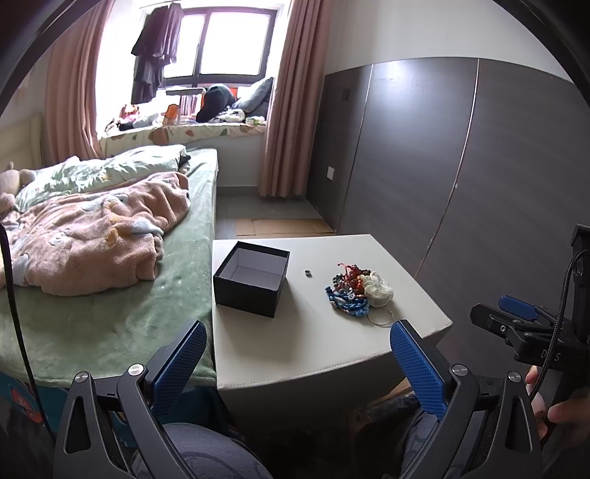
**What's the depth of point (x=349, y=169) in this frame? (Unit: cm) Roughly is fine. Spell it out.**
One hundred thirty-three centimetres.

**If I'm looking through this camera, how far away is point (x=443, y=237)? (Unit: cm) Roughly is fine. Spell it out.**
Seventy-three centimetres.

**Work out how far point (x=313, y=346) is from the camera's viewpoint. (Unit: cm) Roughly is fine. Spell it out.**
Thirty-two centimetres.

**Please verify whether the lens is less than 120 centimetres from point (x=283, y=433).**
Yes.

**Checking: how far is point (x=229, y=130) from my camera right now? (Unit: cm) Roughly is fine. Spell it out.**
One hundred fifty-six centimetres.

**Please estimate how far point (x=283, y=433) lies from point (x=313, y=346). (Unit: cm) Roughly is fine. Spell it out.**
Forty-two centimetres.

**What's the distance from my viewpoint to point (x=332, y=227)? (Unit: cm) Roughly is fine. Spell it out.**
One hundred sixty-one centimetres.

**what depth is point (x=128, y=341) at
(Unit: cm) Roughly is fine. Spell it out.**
Twenty-six centimetres.

